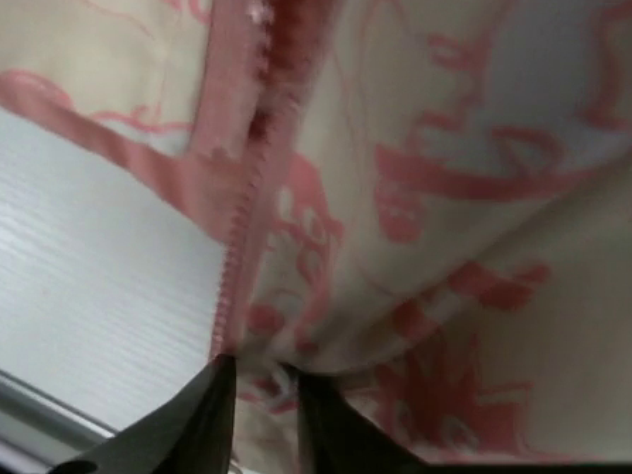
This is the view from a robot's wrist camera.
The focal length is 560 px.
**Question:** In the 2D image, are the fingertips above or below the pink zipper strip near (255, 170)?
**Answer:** below

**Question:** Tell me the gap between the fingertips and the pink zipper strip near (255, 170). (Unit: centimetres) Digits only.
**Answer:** 5.9

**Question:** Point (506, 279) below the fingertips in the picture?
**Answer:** no

